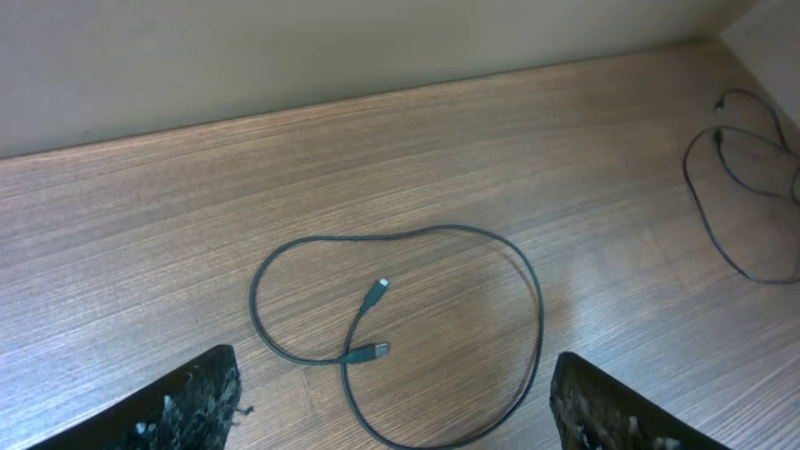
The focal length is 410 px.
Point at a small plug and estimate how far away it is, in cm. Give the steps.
Location: (370, 351)
Opposite edges: (341, 360), (389, 347)
Apparent size = sqrt((389 - 341)**2 + (360 - 347)**2) = 50 px
Actual size ~ 4.7 cm
Depth = focal length * actual size / apparent size = 410 * 4.7 / 50 = 38.5 cm
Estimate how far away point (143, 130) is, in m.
0.428
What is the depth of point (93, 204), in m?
0.379
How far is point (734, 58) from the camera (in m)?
0.794
